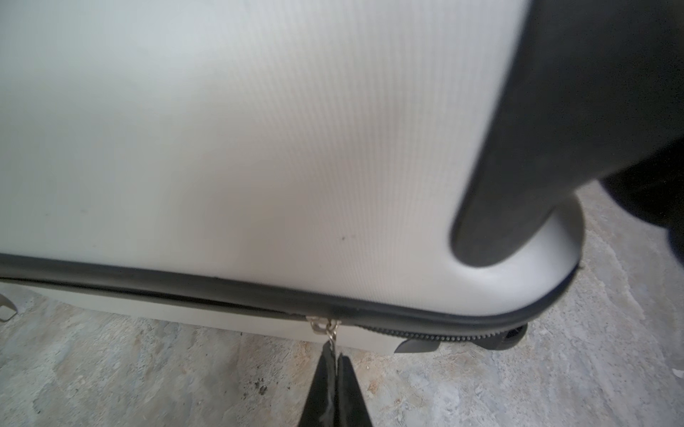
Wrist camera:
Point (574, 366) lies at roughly 17.5cm from the camera.
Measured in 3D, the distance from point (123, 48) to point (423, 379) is 21.7cm.
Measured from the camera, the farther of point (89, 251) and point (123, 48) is point (89, 251).
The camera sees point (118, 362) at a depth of 20.2cm.
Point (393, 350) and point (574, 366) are 13.6cm apart.
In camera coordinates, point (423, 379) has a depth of 17.6cm.
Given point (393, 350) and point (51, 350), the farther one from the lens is point (51, 350).
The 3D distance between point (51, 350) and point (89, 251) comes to 24.0cm.
